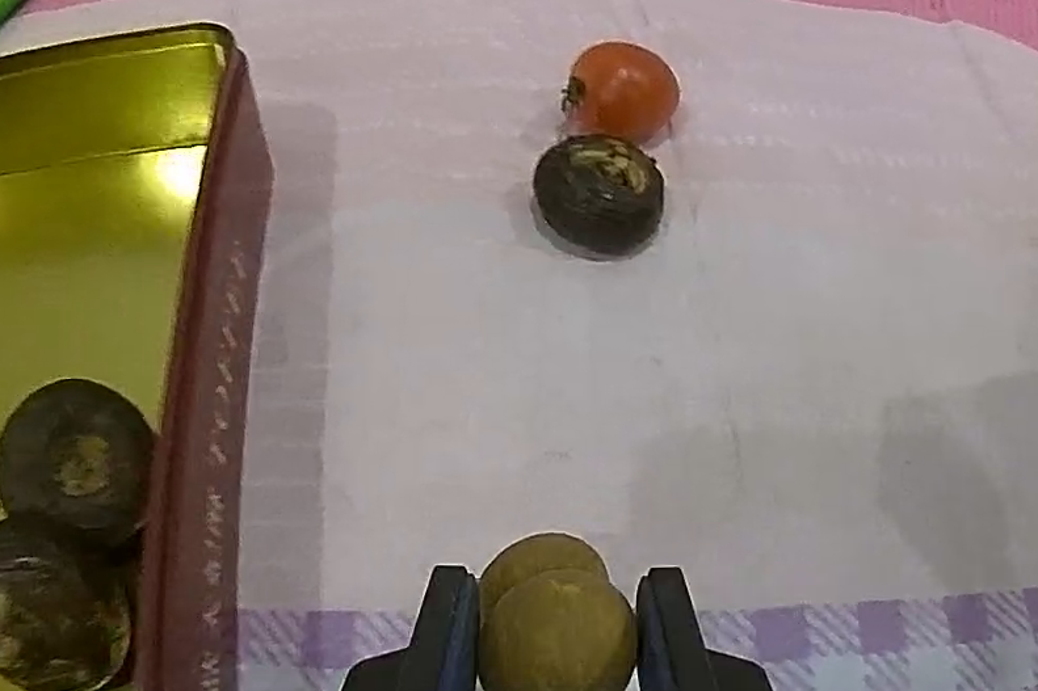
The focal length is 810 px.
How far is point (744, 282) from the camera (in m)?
0.225
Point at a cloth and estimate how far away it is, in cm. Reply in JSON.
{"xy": [837, 396], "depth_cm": 20.8}
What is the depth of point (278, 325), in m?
0.206
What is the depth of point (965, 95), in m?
0.285
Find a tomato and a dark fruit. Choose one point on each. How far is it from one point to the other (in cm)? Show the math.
Tomato: pixel (626, 95), depth ≈ 23.0 cm
Dark fruit: pixel (42, 603), depth ≈ 13.1 cm
Difference in the image plane ≈ 17.7 cm
Depth difference = 23.0 - 13.1 = 9.9 cm
Distance = sqrt(difference in the image plane^2 + depth difference^2) = sqrt(17.7^2 + 9.9^2) = 20.3 cm
